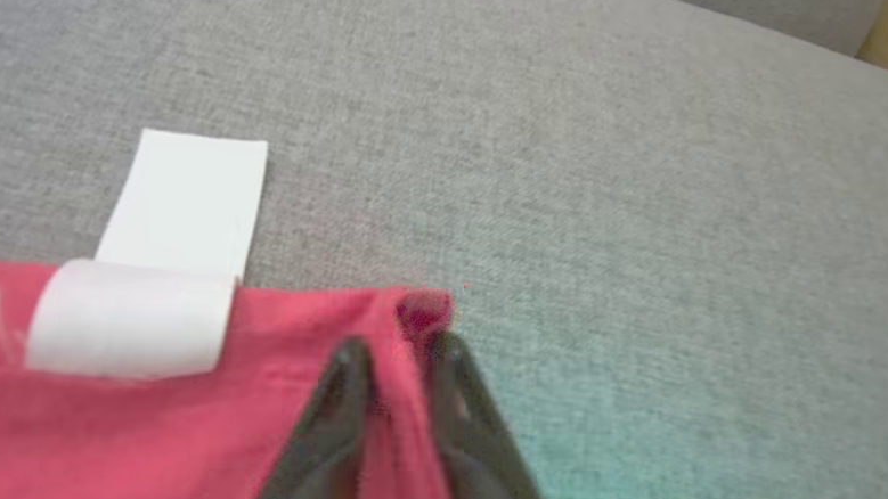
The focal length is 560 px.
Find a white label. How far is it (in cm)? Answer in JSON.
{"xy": [164, 250], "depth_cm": 10.3}
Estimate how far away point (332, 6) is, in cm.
14.3
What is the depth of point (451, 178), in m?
0.123
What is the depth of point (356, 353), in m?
0.090
